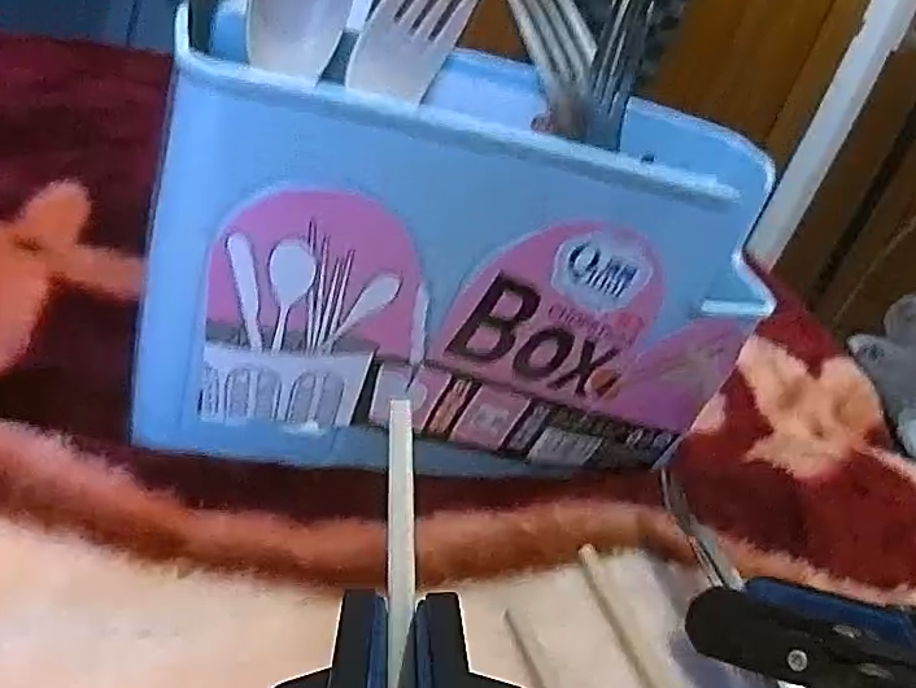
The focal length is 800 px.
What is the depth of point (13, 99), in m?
0.336
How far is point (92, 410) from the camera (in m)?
0.214
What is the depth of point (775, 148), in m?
1.387
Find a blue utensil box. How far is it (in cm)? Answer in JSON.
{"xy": [349, 252], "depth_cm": 18.1}
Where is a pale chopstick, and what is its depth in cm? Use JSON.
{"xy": [653, 662], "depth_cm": 20.1}
